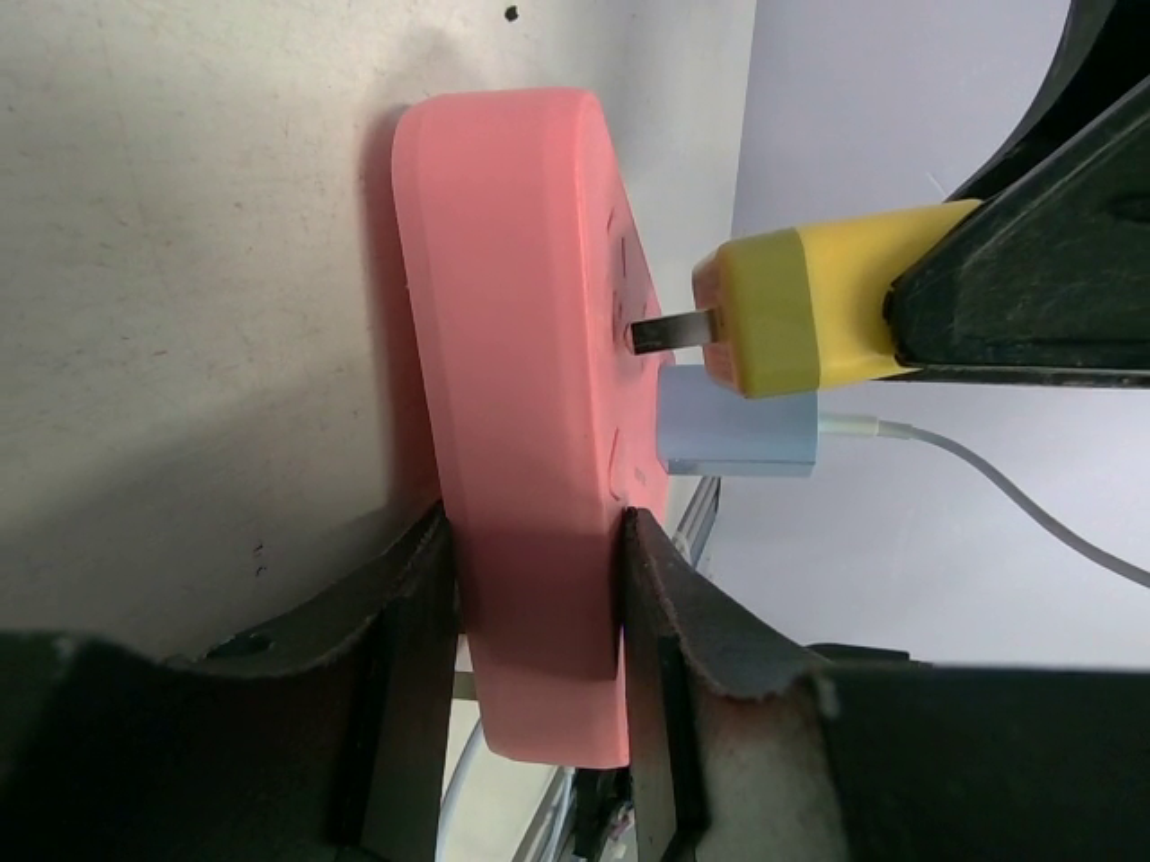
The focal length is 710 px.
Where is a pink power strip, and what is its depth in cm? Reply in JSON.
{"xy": [521, 360], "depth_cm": 11.2}
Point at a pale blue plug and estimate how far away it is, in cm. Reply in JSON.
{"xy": [737, 431], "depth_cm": 18.4}
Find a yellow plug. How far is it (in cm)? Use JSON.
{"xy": [789, 306], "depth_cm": 11.4}
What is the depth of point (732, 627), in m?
0.08
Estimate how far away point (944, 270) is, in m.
0.10
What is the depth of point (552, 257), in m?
0.11
